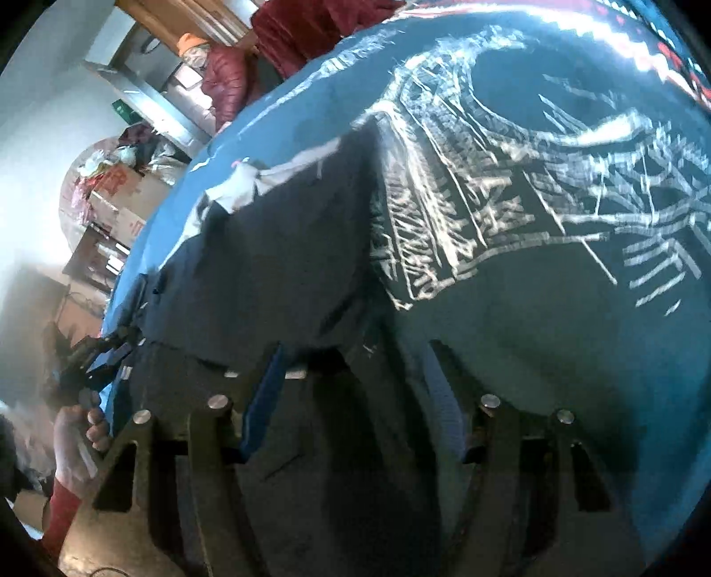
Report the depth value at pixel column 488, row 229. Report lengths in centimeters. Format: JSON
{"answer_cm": 11.1}
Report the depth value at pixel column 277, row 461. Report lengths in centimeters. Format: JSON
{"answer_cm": 10.8}
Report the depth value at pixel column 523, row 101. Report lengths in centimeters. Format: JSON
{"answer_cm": 12.1}
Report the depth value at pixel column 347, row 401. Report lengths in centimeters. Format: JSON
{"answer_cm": 11.2}
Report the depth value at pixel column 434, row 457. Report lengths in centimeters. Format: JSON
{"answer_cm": 8.1}
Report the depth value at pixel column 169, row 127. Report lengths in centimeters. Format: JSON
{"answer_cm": 141.3}
